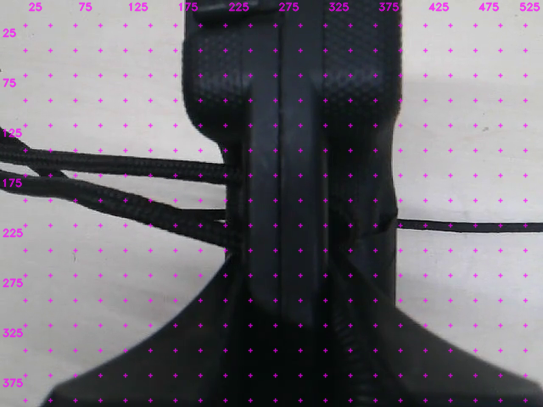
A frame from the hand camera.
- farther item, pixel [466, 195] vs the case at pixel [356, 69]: pixel [466, 195]
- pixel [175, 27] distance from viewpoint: 0.352 meters
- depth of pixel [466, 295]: 0.289 meters
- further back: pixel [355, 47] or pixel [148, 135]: pixel [148, 135]
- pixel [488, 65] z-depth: 0.300 meters
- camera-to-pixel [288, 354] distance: 0.097 meters
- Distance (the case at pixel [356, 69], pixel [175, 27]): 0.290 meters
